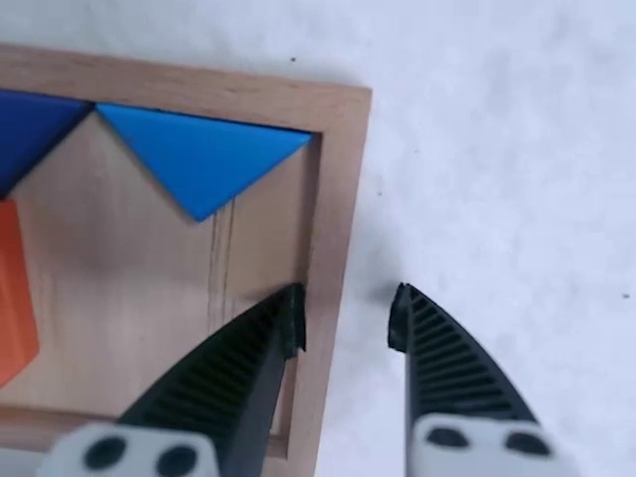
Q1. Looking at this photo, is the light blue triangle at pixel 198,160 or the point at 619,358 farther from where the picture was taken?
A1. The point at 619,358.

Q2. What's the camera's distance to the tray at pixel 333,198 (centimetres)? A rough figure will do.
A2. Approximately 11 centimetres.

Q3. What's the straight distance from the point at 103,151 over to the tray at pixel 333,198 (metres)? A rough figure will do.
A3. Approximately 0.06 metres.

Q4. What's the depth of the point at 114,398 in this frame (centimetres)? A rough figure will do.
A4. Approximately 14 centimetres.

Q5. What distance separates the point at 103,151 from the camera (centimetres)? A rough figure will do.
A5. Approximately 11 centimetres.

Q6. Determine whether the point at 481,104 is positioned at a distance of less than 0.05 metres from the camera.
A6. No.

